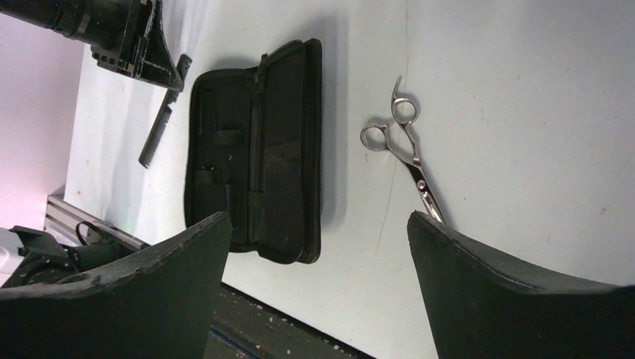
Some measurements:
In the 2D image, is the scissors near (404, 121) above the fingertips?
Yes.
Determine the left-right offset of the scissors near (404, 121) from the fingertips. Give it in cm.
7.7 centimeters right to line up with the scissors near (404, 121).
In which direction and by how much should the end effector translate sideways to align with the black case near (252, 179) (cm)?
Should be 7.8 centimeters left.
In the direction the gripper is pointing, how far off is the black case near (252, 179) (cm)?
15.7 centimeters or so.
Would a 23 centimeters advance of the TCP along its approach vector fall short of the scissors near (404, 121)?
no
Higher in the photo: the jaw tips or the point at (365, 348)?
In the photo, the jaw tips appear higher than the point at (365, 348).
